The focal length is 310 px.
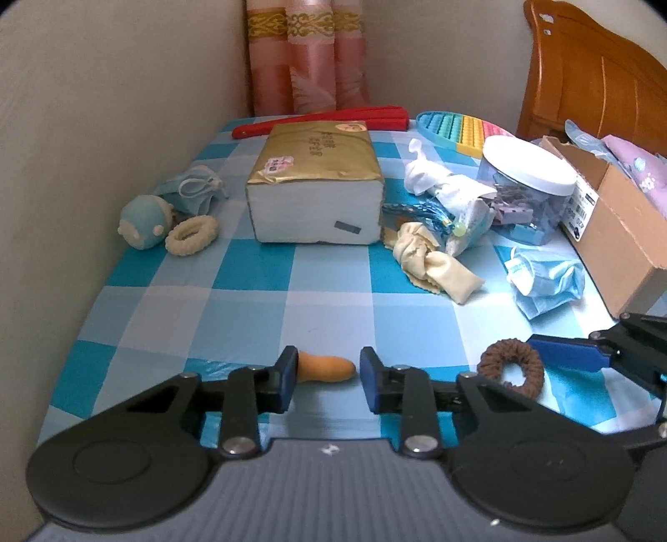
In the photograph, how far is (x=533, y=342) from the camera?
16.6cm

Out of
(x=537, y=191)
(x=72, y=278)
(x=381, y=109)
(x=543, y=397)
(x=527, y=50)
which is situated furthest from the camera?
(x=527, y=50)

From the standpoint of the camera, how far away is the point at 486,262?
0.237 metres

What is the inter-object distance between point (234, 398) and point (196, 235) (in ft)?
0.627

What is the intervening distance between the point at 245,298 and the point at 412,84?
1.188 metres

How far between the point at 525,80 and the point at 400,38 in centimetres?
55.8

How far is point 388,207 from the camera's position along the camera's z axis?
11.28 inches

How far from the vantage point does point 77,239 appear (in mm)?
186

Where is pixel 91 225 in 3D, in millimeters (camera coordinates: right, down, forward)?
(-203, -46, 204)

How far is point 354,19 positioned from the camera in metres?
0.495

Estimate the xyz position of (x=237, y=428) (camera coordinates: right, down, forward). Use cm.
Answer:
(-2.3, 3.6, 6.7)

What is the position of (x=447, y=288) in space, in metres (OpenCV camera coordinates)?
(0.081, 0.006, 0.205)

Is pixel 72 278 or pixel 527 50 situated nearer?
pixel 72 278

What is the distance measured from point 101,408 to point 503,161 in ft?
1.174

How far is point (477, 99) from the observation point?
1.024m

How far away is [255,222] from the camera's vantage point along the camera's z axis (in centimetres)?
23.1

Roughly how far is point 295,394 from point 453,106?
130.5cm

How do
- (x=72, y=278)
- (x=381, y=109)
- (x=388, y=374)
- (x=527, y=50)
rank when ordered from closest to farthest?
(x=388, y=374)
(x=72, y=278)
(x=381, y=109)
(x=527, y=50)

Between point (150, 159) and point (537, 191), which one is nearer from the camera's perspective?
point (537, 191)

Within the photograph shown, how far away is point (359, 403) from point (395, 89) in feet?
4.030

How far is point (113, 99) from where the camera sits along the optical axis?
196 mm

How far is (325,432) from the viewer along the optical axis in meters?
0.146

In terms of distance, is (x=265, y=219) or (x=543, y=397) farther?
(x=265, y=219)
